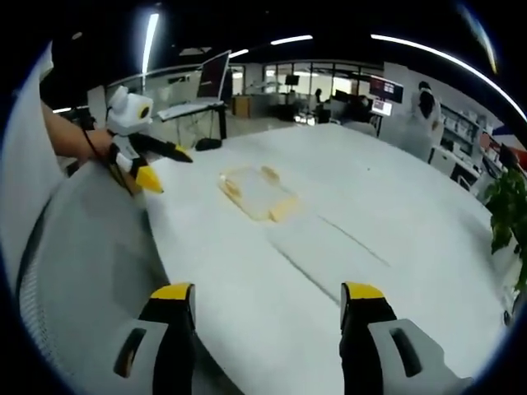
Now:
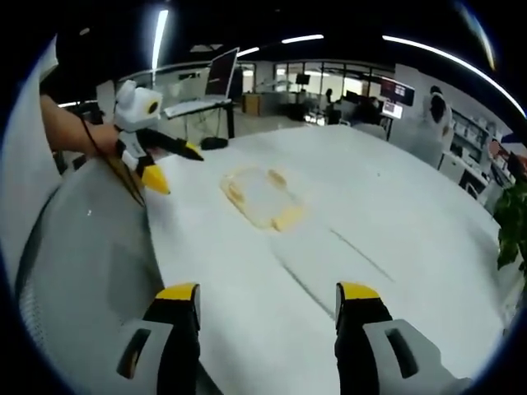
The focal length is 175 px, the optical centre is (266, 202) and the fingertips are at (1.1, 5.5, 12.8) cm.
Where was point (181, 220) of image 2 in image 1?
[175, 218]
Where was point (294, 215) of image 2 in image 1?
[289, 208]
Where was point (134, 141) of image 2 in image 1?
[127, 145]
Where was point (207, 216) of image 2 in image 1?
[205, 212]
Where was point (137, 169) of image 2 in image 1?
[132, 170]
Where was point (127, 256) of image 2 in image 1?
[128, 255]
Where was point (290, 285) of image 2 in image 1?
[290, 273]
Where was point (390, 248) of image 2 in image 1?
[385, 237]
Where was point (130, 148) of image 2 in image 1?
[124, 151]
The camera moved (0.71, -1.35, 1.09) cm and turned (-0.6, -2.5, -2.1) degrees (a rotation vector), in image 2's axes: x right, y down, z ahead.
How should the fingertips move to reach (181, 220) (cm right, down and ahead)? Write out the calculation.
In image 1: (175, 218)
Lens distortion: small
Without the rotation = (175, 218) rotated by (0.6, 2.5, 2.1) degrees = (184, 213)
Disparity in y = 213 - 220 = -7 px, too small to triangulate
Depth by eye ≈ 28.8 cm
Right of the camera ≈ -15.3 cm
Down from the camera ≈ 3.2 cm
From the fingertips = (right, down, depth) - fingertips = (-15.3, 3.2, 28.8) - (1.1, 5.5, 12.8) = (-16.4, -2.3, 16.0) cm
Between the fingers? no
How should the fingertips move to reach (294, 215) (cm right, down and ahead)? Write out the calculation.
In image 1: (289, 208)
Lens distortion: small
Without the rotation = (289, 208) rotated by (0.6, 2.5, 2.1) degrees = (297, 207)
Disparity in y = 207 - 215 = -8 px, too small to triangulate
Depth by eye ≈ 30.7 cm
Right of the camera ≈ 5.1 cm
Down from the camera ≈ 2.4 cm
From the fingertips = (right, down, depth) - fingertips = (5.1, 2.4, 30.7) - (1.1, 5.5, 12.8) = (4.0, -3.1, 17.9) cm
Between the fingers? no
